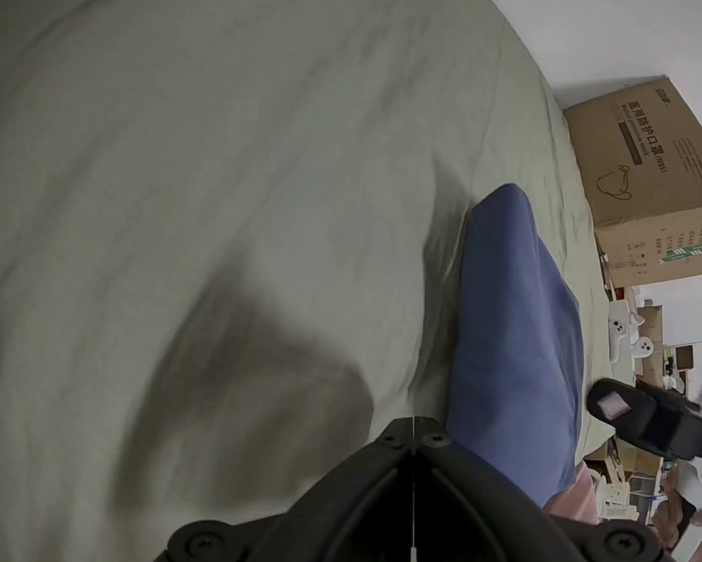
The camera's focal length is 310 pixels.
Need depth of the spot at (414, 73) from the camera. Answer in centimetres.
18.9 cm

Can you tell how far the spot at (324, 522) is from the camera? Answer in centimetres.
5.3 cm

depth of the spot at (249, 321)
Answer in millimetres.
96 mm

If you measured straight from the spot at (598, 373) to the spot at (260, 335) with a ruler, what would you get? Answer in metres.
0.629 m

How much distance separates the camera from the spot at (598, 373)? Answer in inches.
17.3 in

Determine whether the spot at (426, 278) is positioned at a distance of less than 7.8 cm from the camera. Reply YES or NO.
NO

